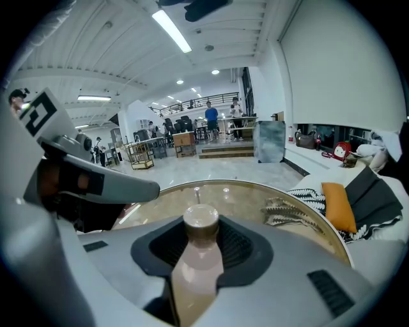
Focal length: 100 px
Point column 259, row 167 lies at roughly 152 centimetres from the camera.
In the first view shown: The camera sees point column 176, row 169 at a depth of 197 centimetres.
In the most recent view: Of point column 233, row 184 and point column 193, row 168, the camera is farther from point column 193, row 168.
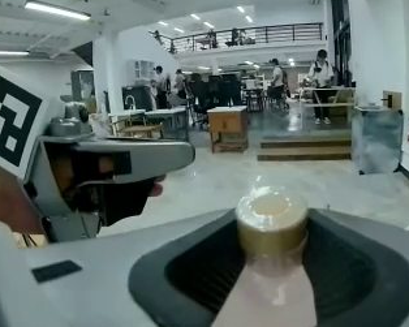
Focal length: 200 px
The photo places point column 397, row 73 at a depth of 134 centimetres.
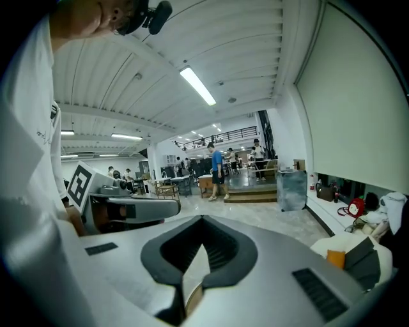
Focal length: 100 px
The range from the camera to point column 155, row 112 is 238 centimetres.
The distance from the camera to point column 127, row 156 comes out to 482 centimetres.
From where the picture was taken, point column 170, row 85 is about 157 centimetres away.
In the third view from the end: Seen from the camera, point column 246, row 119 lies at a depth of 266 centimetres.
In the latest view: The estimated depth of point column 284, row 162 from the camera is 243 centimetres.
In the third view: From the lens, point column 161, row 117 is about 274 centimetres away.
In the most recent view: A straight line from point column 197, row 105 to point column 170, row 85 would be 103 centimetres long.
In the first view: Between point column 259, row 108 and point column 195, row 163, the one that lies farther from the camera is point column 259, row 108.
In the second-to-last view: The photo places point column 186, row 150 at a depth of 21 centimetres.
